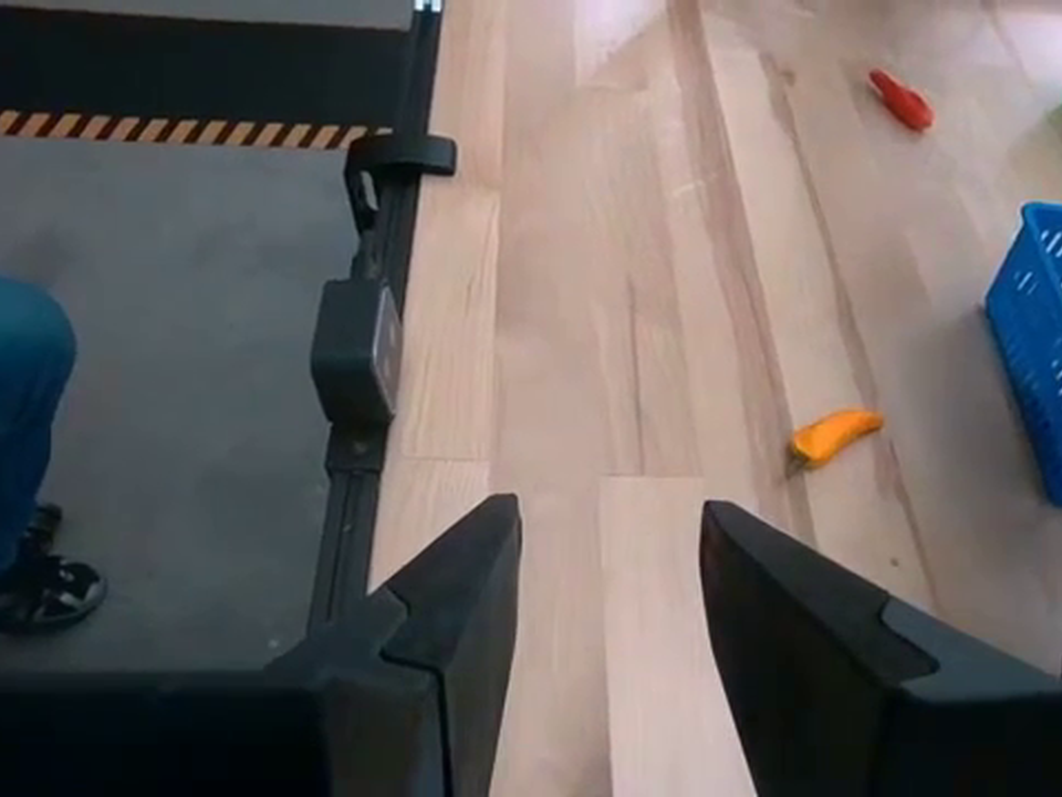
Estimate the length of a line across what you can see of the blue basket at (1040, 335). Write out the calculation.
True size ≈ 14.4 cm
Opposite edges: (1036, 204), (1060, 504)
Apparent size = √((1060 − 1036)² + (504 − 204)²) = 301 px
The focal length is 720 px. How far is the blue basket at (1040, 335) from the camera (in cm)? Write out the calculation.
Depth = focal length × true size ÷ apparent size = 720 × 14.4 ÷ 301 = 34.4 cm
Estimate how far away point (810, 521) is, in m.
0.31
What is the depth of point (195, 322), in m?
1.34
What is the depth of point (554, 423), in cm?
32.4
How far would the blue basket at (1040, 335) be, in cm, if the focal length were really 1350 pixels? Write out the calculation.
Depth = focal length × true size ÷ apparent size = 1350 × 14.4 ÷ 301 = 64.6 cm
